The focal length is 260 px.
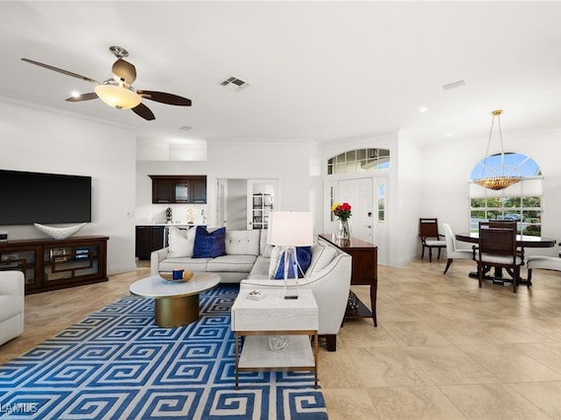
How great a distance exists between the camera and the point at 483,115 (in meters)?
4.57

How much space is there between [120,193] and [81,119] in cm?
139

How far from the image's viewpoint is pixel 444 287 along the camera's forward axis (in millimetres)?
4047

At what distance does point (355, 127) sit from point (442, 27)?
3016mm

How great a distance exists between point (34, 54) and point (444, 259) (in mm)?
7922

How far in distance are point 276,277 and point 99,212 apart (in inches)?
154

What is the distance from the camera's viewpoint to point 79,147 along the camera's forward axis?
4.58 m

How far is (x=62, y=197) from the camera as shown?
14.2 feet

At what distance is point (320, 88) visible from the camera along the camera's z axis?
3584 millimetres

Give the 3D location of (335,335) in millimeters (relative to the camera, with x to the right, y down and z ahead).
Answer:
(470, 1076, 2215)

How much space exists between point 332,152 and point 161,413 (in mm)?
6058

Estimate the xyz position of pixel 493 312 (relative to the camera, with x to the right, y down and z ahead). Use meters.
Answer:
(2.55, 1.22, 3.07)

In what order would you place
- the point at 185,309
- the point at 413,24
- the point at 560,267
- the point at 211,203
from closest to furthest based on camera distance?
1. the point at 413,24
2. the point at 185,309
3. the point at 560,267
4. the point at 211,203

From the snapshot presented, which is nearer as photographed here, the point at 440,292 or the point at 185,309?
the point at 185,309

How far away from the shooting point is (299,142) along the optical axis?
6215 mm

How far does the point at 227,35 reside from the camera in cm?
250

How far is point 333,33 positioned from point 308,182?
12.8 feet

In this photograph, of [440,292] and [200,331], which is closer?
[200,331]

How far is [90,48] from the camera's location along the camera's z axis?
2721 mm

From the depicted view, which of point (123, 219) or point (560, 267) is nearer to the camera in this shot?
point (560, 267)

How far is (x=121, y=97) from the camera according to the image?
2422 mm

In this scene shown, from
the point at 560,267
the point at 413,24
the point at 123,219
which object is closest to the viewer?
the point at 413,24

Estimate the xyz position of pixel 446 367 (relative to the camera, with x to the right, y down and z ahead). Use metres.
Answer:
(1.28, 1.21, 1.97)
